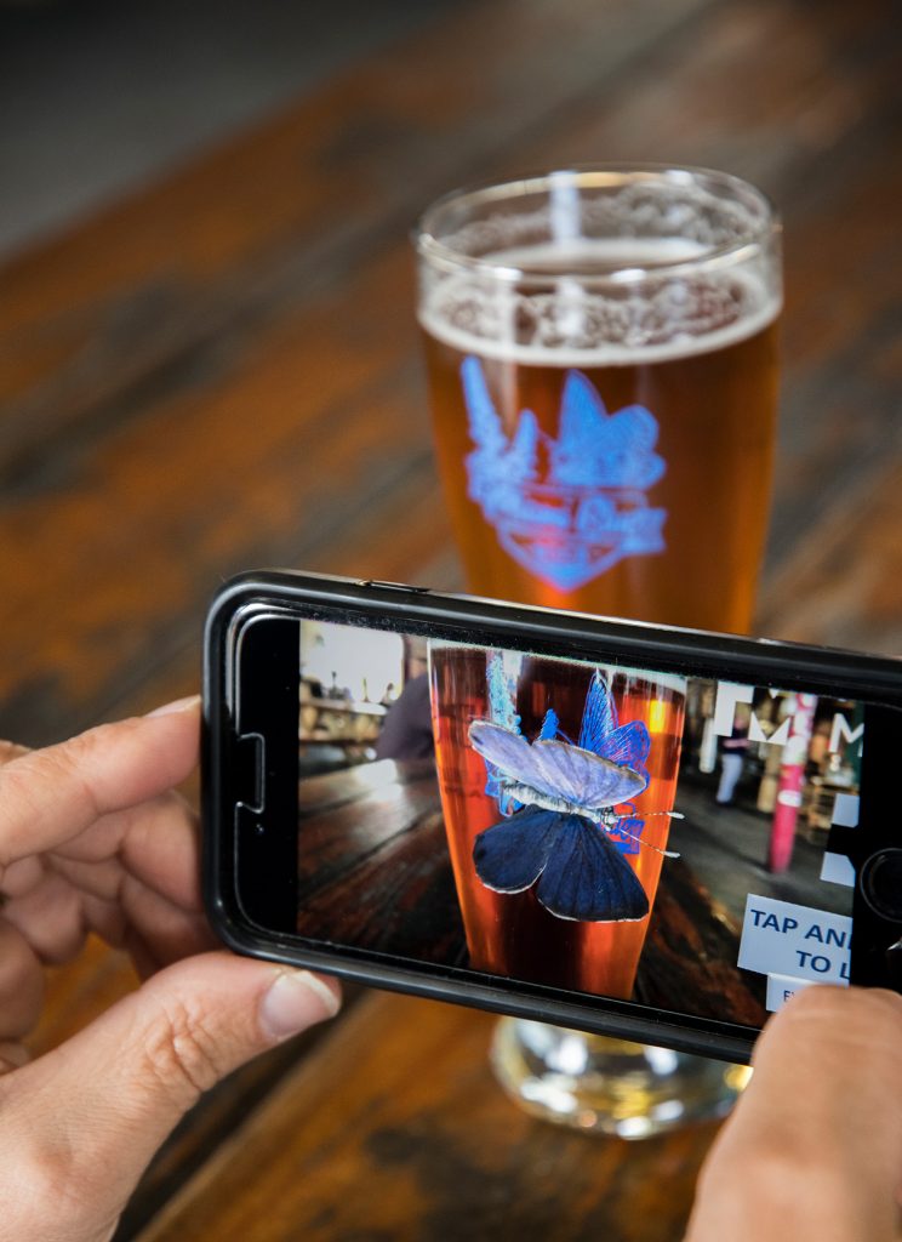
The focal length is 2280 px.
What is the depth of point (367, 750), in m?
0.440
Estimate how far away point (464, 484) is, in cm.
51.8
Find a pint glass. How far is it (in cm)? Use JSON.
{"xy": [606, 386], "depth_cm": 49.0}
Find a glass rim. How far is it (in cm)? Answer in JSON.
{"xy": [598, 178], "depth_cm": 55.1}
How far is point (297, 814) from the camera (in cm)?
45.0
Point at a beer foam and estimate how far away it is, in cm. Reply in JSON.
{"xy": [598, 309], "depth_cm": 49.0}
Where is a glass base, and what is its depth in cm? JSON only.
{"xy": [609, 1080], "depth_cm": 48.0}
